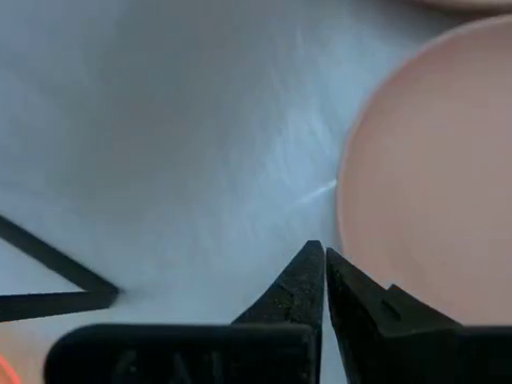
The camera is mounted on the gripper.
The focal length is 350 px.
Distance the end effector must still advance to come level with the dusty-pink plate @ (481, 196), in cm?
7.4 centimeters ahead.
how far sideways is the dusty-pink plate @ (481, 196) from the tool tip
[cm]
That's 9.3 centimeters right.
